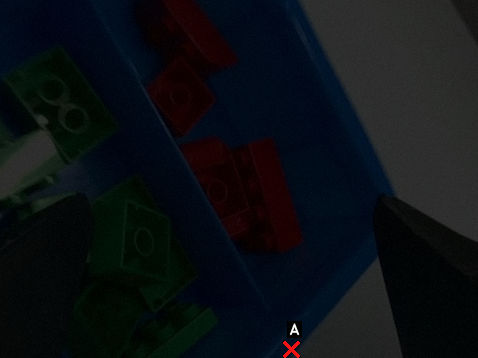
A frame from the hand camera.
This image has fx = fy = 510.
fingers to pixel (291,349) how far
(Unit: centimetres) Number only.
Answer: 9.5
